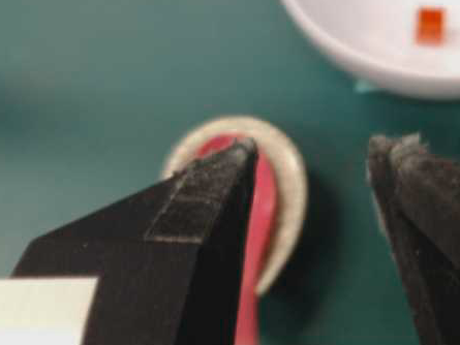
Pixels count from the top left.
the red block @ <430, 25> max extent:
1.9cm
farther item, the small speckled dish @ <290, 184> vs the red block @ <430, 25>:
the red block
width (the red block @ <430, 25>):
1.3cm
measured distance the red block @ <430, 25> to the pink spoon @ <261, 214>:
13.4cm
the pink spoon @ <261, 214> camera depth:
29.1cm
the teal table @ <83, 8> depth from viewpoint:
40.4cm
